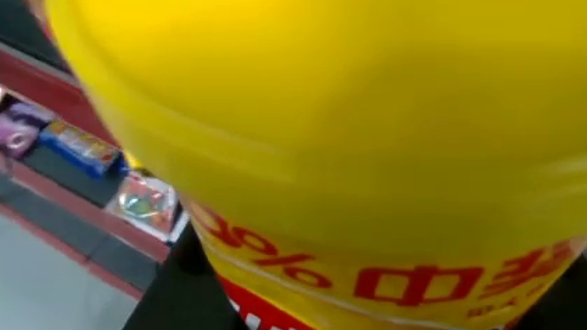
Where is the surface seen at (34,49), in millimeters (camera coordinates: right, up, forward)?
(-223, 100, 403)

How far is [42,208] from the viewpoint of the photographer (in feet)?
4.23

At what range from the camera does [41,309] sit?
1230 millimetres

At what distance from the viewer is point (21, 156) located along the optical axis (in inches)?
33.74

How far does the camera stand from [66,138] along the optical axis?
84.0 centimetres

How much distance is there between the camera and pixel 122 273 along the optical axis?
116.0 cm

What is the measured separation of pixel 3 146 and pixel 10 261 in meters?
0.58

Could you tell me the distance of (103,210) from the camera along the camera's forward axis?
0.79 m

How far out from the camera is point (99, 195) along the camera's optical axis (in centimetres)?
80.5

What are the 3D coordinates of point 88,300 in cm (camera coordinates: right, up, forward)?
(-52.9, -35.0, 122.1)

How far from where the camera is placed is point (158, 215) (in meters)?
0.77

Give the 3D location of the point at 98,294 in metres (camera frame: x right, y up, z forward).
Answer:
(-0.505, -0.337, 1.223)

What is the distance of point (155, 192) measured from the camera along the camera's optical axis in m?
0.78
